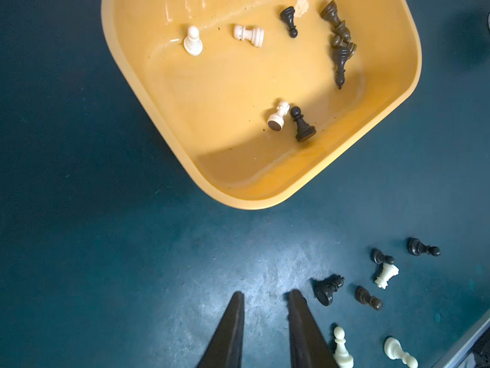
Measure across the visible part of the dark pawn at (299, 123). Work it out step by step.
Physical size ≈ 3.3 cm
Edge pixels: (291, 109), (308, 138)
Size in pixels = √((308 − 291)² + (138 − 109)²) = 34 px
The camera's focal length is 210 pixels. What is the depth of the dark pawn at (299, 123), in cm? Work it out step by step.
Distance = focal length × physical size ÷ size in pixels = 210 × 3.3 ÷ 34 = 20.4 cm
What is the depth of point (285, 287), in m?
0.21
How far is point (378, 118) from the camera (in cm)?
17.9
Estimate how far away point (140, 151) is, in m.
0.17
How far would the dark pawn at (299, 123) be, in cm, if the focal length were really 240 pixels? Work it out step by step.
Distance = focal length × physical size ÷ size in pixels = 240 × 3.3 ÷ 34 = 23.3 cm
